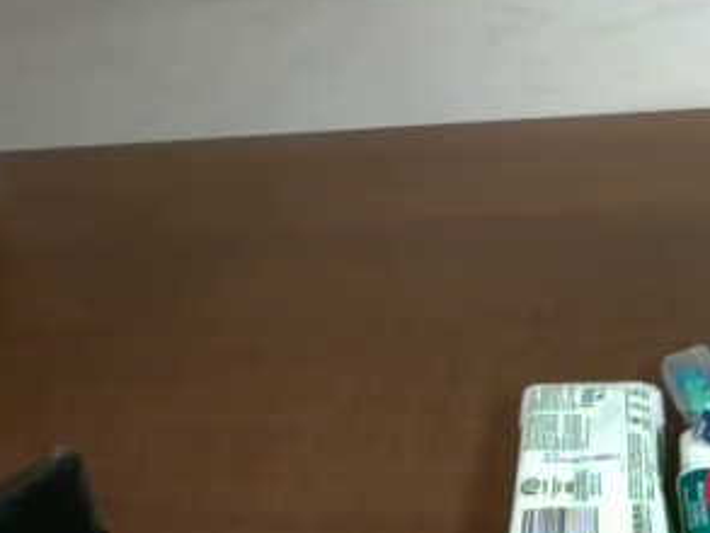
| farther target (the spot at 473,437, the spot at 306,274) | the spot at 306,274 |
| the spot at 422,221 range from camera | 0.503 metres |
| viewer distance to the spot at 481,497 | 0.313 metres |
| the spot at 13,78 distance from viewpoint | 0.701 metres |
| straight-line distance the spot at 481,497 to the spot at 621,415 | 0.065 metres |
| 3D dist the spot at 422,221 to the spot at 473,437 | 0.193 metres |
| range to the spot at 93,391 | 0.424 metres |
